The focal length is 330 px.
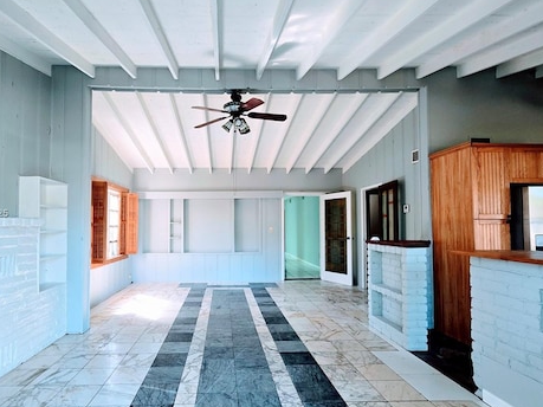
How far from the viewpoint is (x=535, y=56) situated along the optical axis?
4064 mm

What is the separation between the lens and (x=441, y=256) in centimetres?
419

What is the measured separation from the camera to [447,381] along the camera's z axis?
3004 mm

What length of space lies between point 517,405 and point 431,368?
0.95m

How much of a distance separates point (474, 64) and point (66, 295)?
561 centimetres

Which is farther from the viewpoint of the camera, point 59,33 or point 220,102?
point 220,102

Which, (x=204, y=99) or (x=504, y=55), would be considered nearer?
(x=504, y=55)

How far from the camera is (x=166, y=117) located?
527cm

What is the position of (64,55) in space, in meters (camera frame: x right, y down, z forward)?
(-2.20, -1.57, 3.28)

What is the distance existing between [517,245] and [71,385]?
15.1 ft

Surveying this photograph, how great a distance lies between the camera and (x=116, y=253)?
6450 mm

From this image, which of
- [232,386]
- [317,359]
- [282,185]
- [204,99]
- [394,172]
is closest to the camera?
[232,386]

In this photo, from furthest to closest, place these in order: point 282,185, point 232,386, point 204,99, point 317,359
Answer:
point 282,185 → point 204,99 → point 317,359 → point 232,386

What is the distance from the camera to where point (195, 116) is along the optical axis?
5303 millimetres

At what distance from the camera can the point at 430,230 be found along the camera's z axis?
172 inches

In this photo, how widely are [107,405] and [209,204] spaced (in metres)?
5.79

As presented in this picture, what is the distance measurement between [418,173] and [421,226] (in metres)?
0.77

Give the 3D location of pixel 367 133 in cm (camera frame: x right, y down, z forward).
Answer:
(166, -125, 614)

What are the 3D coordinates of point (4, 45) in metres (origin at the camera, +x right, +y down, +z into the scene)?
(-2.62, -1.54, 2.97)

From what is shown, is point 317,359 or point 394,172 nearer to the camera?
point 317,359

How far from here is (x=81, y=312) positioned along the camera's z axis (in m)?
3.80

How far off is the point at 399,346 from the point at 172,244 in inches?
216

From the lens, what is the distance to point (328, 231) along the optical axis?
7991 millimetres
